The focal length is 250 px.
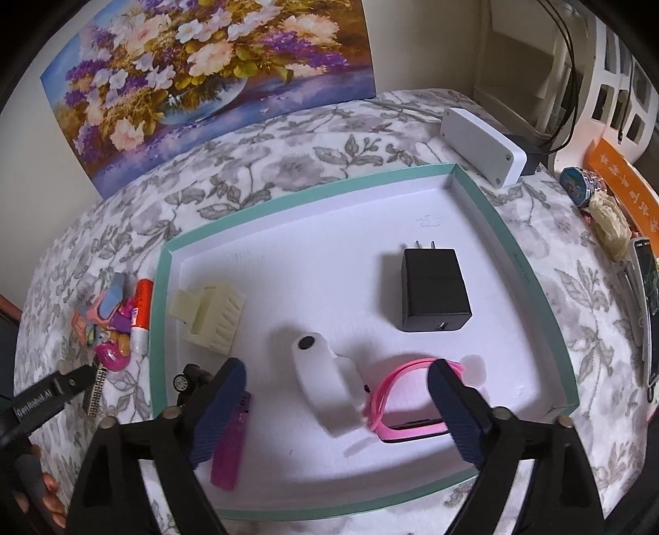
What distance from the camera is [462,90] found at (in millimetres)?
369

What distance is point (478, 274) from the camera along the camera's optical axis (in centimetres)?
17.8

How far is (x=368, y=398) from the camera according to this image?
0.146 m

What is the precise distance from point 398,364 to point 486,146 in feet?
0.785

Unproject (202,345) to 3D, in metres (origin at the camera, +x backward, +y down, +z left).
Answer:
(-0.152, 0.037, 0.089)

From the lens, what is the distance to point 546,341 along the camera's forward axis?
0.134m

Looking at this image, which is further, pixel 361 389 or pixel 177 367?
pixel 177 367

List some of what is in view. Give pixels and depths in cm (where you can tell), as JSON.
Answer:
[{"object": "teal-rimmed white tray", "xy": [515, 255], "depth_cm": 15.8}, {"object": "phone", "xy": [649, 309]}, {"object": "black charger", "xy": [435, 290], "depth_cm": 14.8}, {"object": "tape roll", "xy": [579, 185]}, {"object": "cream clip", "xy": [210, 315], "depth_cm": 16.0}, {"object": "magenta comb-like strip", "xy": [231, 445], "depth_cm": 13.8}]

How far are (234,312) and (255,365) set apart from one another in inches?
1.66

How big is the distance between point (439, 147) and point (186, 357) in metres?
0.349

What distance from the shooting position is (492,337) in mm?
156

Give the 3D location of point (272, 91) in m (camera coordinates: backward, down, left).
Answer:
(-0.299, -0.312, 0.098)

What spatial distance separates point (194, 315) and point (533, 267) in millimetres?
286

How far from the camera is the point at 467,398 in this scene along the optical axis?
74mm

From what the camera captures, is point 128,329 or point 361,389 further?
point 128,329

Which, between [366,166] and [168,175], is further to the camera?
[168,175]

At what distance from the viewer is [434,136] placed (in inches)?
10.45

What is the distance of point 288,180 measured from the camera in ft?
0.832
